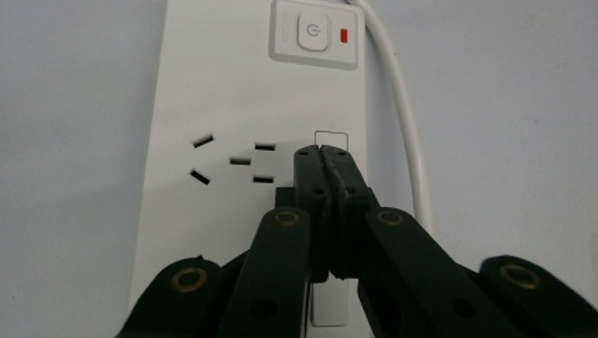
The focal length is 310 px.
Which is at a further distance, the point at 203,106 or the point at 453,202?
the point at 453,202

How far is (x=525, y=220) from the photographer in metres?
0.163

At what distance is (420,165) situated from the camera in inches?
5.13

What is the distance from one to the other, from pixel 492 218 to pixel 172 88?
0.167 m

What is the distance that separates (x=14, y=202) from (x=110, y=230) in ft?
0.124

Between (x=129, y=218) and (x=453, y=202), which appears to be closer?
(x=129, y=218)

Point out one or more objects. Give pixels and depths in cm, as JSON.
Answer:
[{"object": "strip", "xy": [227, 85], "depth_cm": 12.1}, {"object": "power button", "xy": [310, 34], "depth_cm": 13.0}]

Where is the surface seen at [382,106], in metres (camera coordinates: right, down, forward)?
(0.044, -0.033, 0.160)

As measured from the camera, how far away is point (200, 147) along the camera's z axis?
115 mm

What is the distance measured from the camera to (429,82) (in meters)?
0.169

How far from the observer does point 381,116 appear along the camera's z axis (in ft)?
0.520

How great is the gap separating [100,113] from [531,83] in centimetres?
23.3

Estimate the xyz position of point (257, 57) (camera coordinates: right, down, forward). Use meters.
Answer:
(-0.017, -0.046, 0.126)

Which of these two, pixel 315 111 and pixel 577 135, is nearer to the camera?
pixel 315 111

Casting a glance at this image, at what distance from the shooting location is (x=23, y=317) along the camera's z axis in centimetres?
11.6

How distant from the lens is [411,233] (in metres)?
0.070

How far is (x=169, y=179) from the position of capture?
4.35 inches
